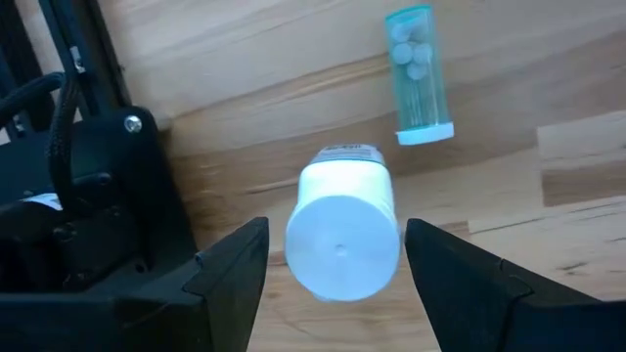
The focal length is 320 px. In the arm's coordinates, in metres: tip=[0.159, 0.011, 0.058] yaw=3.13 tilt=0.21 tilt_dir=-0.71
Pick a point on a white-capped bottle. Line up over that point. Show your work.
White-capped bottle: pixel (342, 235)
Going straight down, the gripper lands at: (344, 233)
Error right in the picture ≈ 0.001 m
Error up in the picture ≈ 0.005 m
Picture right, in the arm's axes = (cos(yaw), sin(yaw)) = (cos(3.13), sin(3.13)) = (-1.000, 0.012)
Picture up, in the arm's axes = (-sin(yaw), cos(yaw)) = (-0.012, -1.000)
Move = error right × picture right + error up × picture up = 0.001 × (-1.000, 0.012) + 0.005 × (-0.012, -1.000) = (-0.001, -0.005) m
New position = tip + move = (0.159, 0.011) + (-0.001, -0.005) = (0.158, 0.006) m
Length of the move = √((-0.001)² + (-0.005)²) = 0.005 m
Lined up already (within 0.02 m)? 0.005 < 0.02, so yes
